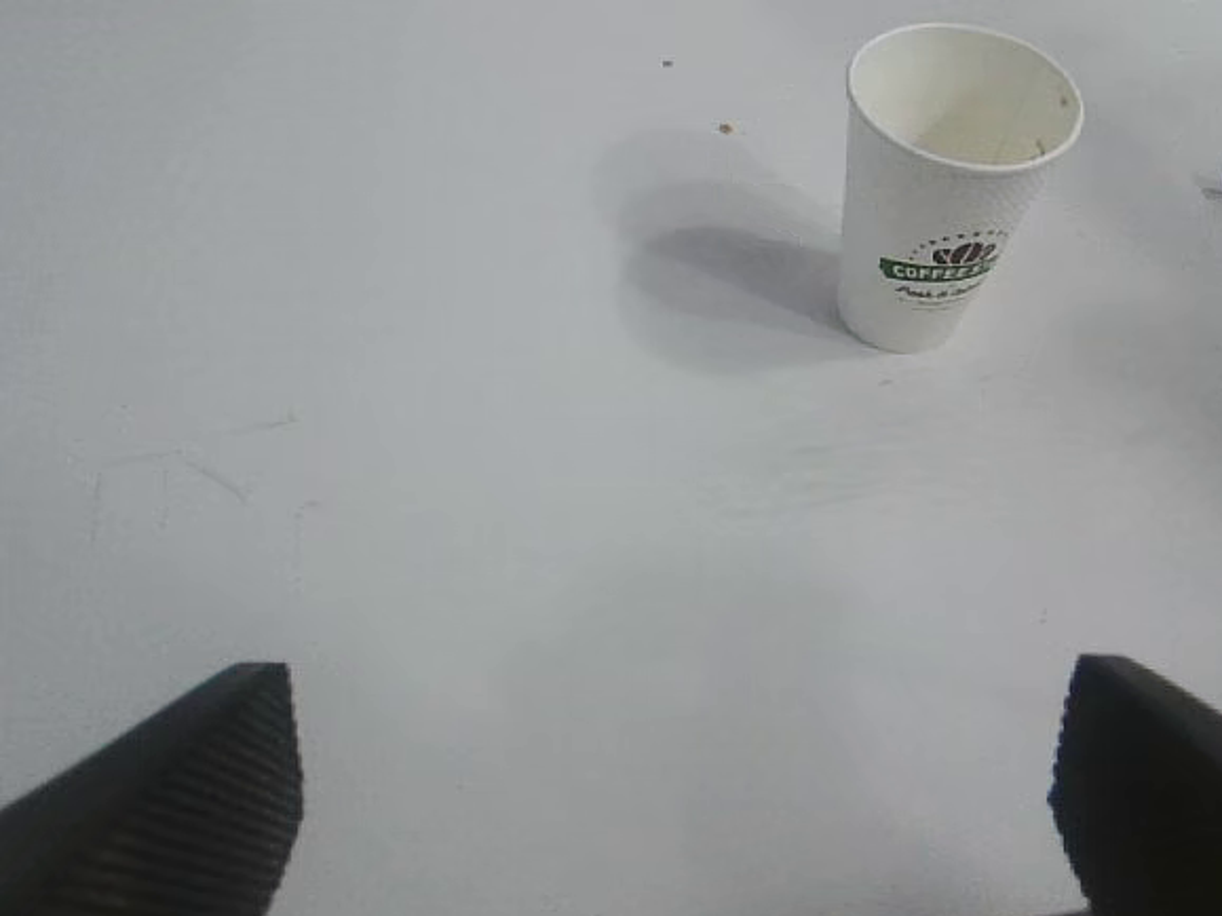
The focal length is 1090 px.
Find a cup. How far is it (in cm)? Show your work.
Location: (963, 115)
Edge pixels: (848, 184), (1037, 193)
Size in the image = √((1037 − 848)² + (193 − 184)²) = 189 px
Real size ≈ 7.1 cm
Depth = focal length × real size ÷ size in the image = 1090 × 7.1 ÷ 189 = 40.9 cm
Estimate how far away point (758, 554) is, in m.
0.418
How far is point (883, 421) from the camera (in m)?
0.459
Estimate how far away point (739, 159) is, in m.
0.547
